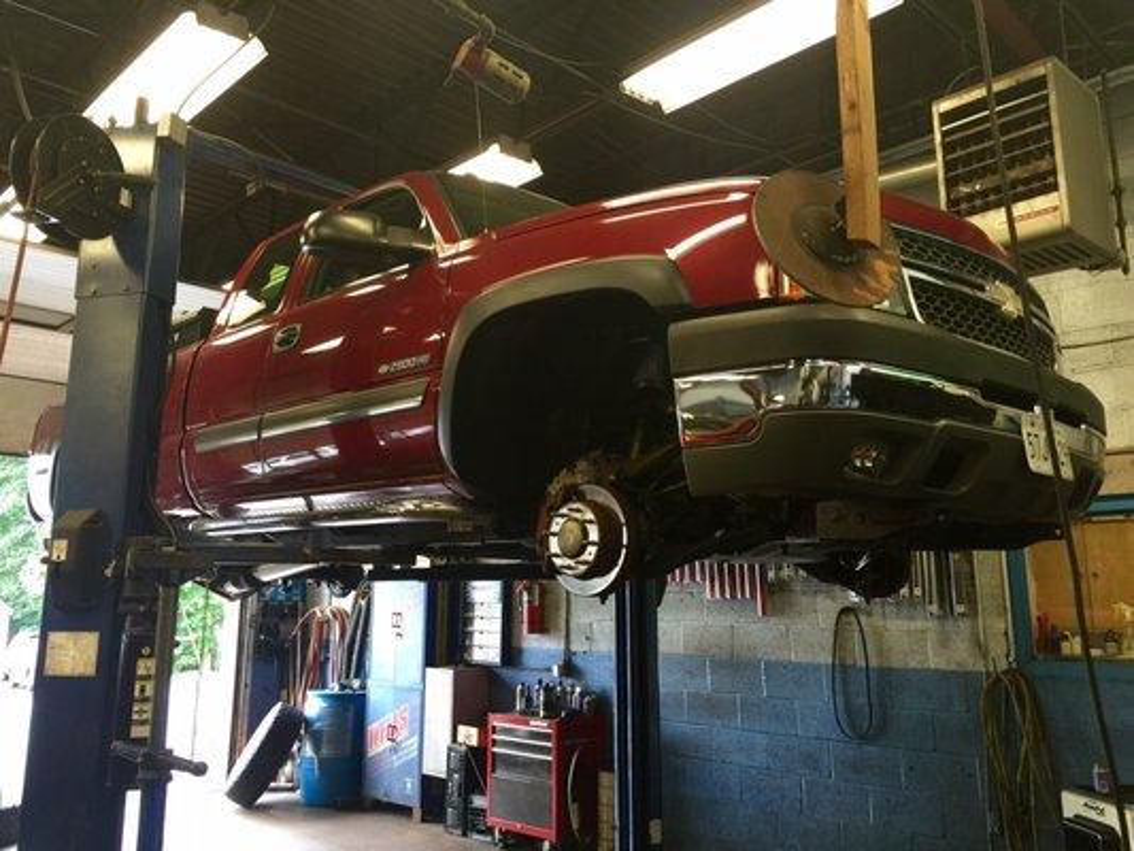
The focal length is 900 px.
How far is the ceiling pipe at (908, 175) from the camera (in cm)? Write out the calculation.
Edges: (881, 183), (936, 167)
Physical size ≈ 22.9 cm
Size in the image = √((936 - 881)² + (183 - 167)²) = 57 px
Depth = focal length × physical size / size in the image = 900 × 22.9 / 57 = 361.6 cm
